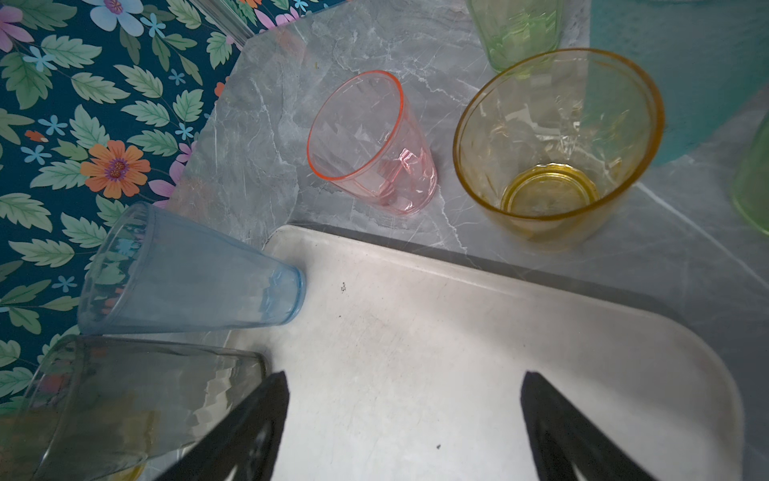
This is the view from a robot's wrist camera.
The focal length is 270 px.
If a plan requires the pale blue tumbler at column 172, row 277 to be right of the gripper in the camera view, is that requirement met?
no
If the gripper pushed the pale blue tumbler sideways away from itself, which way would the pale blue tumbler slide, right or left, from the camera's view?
left
